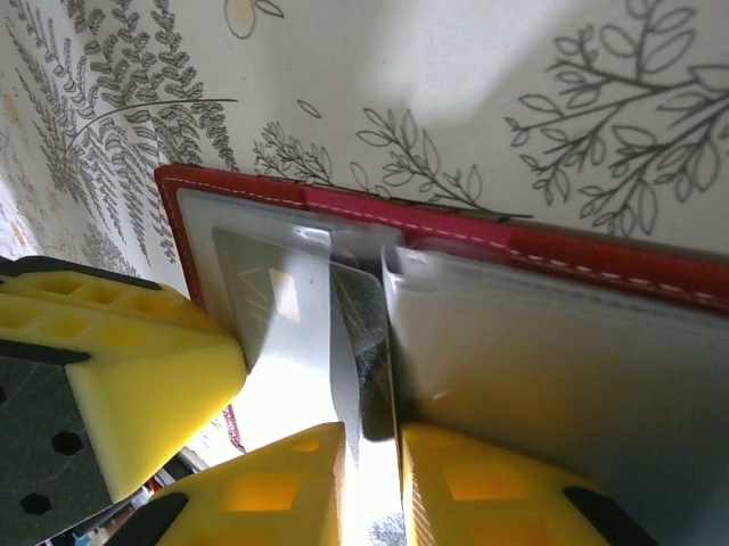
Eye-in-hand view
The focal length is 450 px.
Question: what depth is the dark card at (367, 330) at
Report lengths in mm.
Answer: about 81 mm

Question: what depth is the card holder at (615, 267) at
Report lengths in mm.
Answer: about 53 mm

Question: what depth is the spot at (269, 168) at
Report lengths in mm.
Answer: about 93 mm

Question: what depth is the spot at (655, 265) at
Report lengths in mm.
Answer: about 50 mm

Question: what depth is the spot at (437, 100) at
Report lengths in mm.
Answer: about 61 mm

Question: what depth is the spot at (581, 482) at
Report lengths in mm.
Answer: about 64 mm

